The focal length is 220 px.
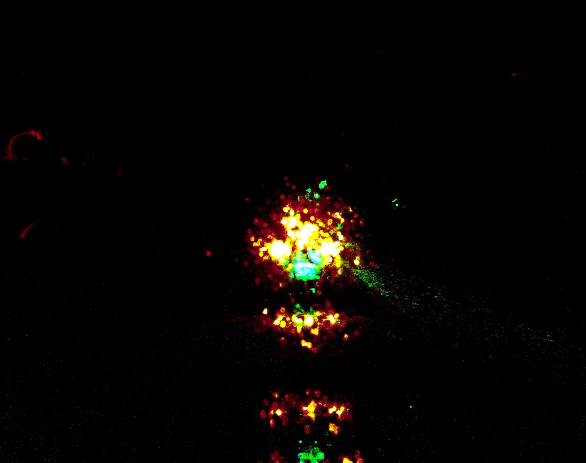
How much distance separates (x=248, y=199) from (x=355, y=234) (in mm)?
59051

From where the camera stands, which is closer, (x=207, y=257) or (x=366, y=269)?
(x=366, y=269)

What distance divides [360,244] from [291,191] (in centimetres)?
3982

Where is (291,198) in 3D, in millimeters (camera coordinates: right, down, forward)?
(-1179, -7351, 51426)

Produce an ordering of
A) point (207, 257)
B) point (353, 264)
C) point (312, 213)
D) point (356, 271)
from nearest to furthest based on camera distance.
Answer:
point (356, 271) < point (353, 264) < point (207, 257) < point (312, 213)

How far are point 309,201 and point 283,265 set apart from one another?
45.4 m

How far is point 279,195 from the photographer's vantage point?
51948mm

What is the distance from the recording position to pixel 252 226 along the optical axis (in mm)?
51892

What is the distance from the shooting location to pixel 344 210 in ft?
90.0

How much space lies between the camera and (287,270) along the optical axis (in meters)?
5.78

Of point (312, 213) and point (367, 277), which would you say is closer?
point (367, 277)

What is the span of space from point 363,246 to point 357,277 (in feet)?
21.0

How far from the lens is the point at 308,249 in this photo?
582cm

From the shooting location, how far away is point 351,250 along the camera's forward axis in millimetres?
13663

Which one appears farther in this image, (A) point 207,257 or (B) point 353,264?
(A) point 207,257

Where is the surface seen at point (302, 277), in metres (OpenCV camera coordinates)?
(0.15, 1.23, 5.78)

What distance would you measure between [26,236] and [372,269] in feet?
51.1

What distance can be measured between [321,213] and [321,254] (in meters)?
44.6

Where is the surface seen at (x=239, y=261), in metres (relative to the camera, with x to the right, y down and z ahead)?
(-3.00, 1.57, 11.32)

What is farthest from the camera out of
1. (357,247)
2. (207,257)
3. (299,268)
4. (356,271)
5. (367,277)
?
(357,247)

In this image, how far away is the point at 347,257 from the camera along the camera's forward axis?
10.5m

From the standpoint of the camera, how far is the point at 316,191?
49933mm

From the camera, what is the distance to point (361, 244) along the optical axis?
12896 millimetres
